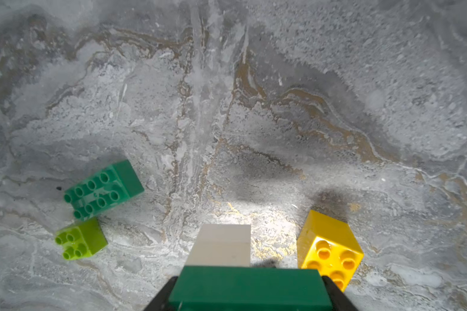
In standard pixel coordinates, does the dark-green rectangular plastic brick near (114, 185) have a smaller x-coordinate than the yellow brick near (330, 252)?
Yes.
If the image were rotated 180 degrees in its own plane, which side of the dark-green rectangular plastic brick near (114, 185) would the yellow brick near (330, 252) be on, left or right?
Left.
